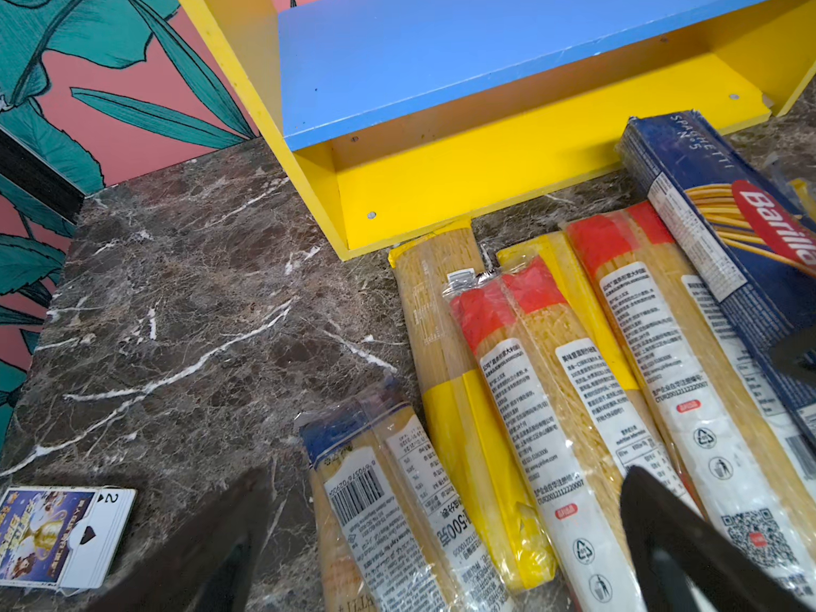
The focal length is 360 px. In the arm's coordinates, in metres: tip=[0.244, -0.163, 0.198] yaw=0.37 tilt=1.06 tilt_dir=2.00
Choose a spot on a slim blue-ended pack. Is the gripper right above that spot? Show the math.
Slim blue-ended pack: at (780, 282)
Spot straight below the gripper: (470, 514)
Error right in the image ≈ 0.191 m
Error up in the image ≈ 0.104 m
Image right, in the arm's axes = (cos(yaw), sin(yaw)) = (cos(0.37), sin(0.37)) = (0.932, 0.362)
Image up, in the arm's axes = (-sin(yaw), cos(yaw)) = (-0.362, 0.932)
Move = error right × image right + error up × image up = 0.191 × (0.932, 0.362) + 0.104 × (-0.362, 0.932) = (0.140, 0.166) m
Goal = tip + move = (0.244, -0.163) + (0.140, 0.166) = (0.384, 0.003) m
Length of the move = √(0.140² + 0.166²) = 0.217 m
Lined up (within 0.02 m)? 0.217 ≥ 0.02, so no
